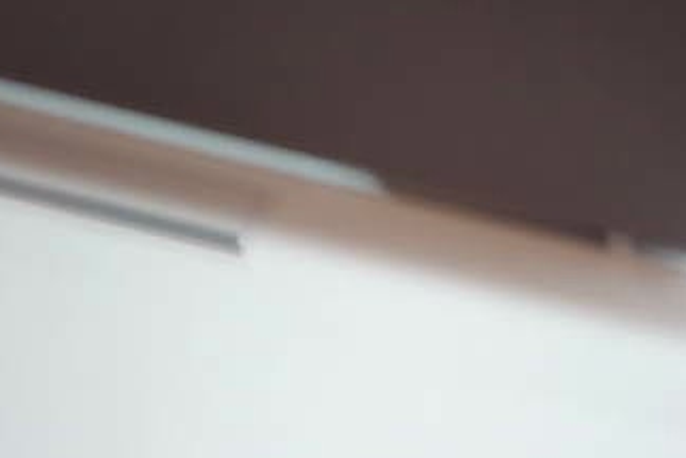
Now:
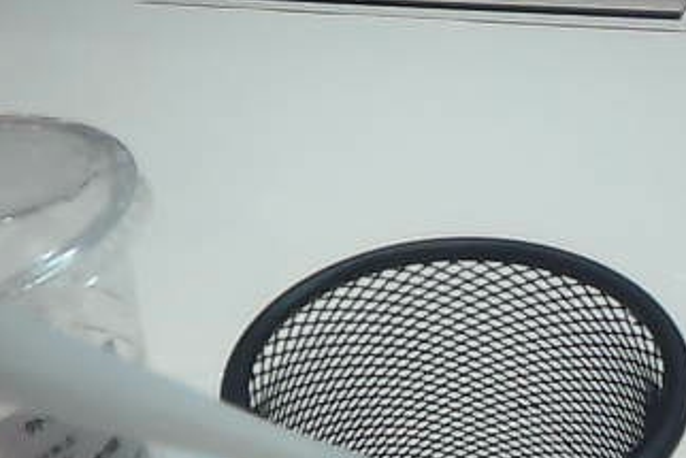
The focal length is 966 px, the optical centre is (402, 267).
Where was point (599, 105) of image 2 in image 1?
[154, 337]
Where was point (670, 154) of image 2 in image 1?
[193, 396]
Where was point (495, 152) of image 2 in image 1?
[64, 381]
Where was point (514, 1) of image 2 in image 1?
[111, 202]
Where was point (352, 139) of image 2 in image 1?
out of view
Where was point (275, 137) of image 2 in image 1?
out of view
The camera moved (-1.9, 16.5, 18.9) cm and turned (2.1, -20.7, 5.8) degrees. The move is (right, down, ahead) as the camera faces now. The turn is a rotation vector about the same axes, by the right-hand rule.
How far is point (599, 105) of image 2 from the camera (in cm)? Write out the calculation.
Match in image 1: (154, 337)
Lens distortion: small
With the camera's turn undone = (154, 337) rotated by (-2.1, 20.7, -5.8) degrees = (518, 378)
Parallax in y = 378 − 105 = 273 px
Pixels from centre = 378 − 267 = 111 px
Depth = (focal length × move down − pixels from centre × move ahead) ÷ parallax = (966 × 16.5 − 111 × 18.9) ÷ 273 = (15939 − 2097.9) ÷ 273 = 13841.1 ÷ 273 = 50.7 cm
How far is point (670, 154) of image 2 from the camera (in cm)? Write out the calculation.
Match in image 1: (193, 396)
Lens distortion: small
With the camera's turn undone = (193, 396) rotated by (-2.1, 20.7, -5.8) degrees = (561, 434)
Parallax in y = 434 − 154 = 280 px
Pixels from centre = 434 − 267 = 167 px
Depth = (focal length × move down − pixels from centre × move ahead) ÷ parallax = (966 × 16.5 − 167 × 18.9) ÷ 280 = (15939 − 3156.3) ÷ 280 = 12782.7 ÷ 280 = 45.7 cm
